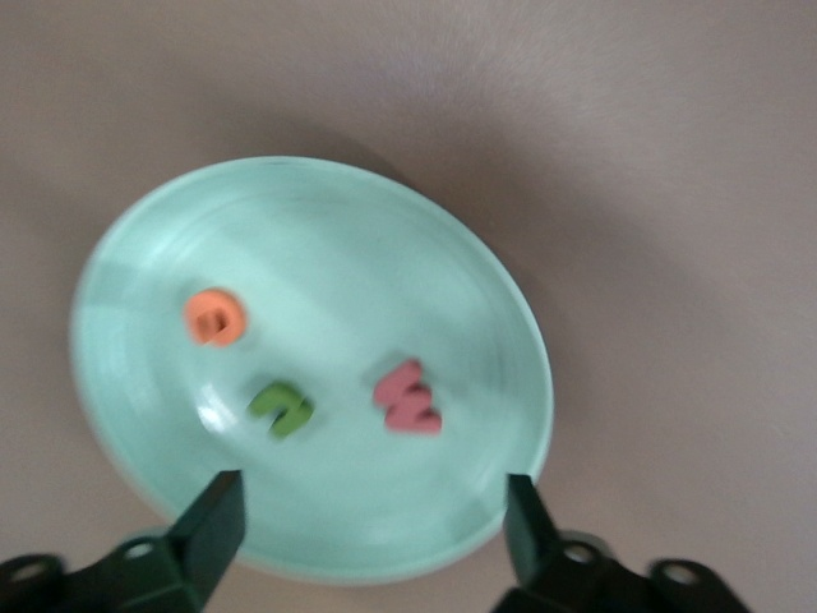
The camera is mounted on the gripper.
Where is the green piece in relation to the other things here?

It is on the plate, between the orange piece and the pinkish-red piece.

Along the approach direction, how far must the gripper still advance to reach the plate located at x=321, y=244? Answer in inches.

1.8 inches

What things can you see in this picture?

Mint-green plate, orange piece, green piece, pinkish-red piece, black gripper jaws

Please state the horizontal and vertical adjustment that aligns the gripper's axis with the plate located at x=321, y=244. Answer in inches.

Left by 1.0 inches and up by 3.2 inches

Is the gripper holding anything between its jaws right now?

No, nothing is held between them

